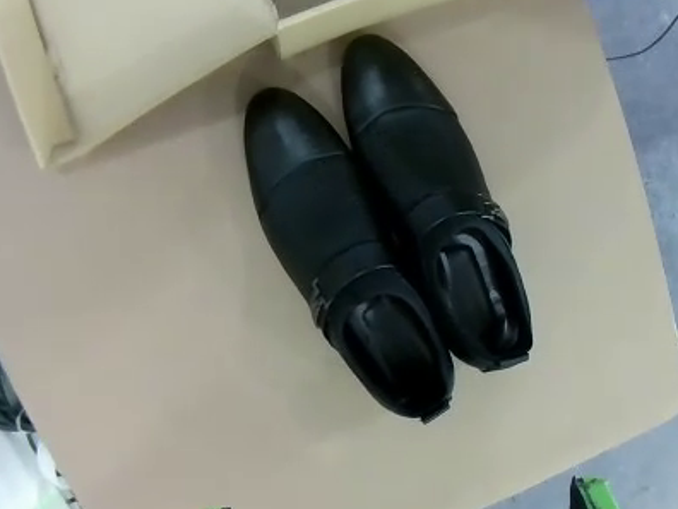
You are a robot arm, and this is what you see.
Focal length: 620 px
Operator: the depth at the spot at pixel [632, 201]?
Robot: 51.9 centimeters
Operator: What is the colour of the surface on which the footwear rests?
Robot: Beige or light tan
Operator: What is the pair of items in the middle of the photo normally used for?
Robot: Wearing on the feet
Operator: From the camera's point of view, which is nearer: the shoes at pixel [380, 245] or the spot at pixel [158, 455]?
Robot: The shoes at pixel [380, 245]
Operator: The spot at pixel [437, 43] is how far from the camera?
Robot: 49.0 centimeters
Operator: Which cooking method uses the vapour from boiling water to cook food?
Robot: Steaming
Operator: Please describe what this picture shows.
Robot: The picture shows a pair of black shoes with strap details placed side by side on a beige surface, with part of a pale yellow, box-like object at the upper left.
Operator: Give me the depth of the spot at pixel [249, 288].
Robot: 51.0 centimeters
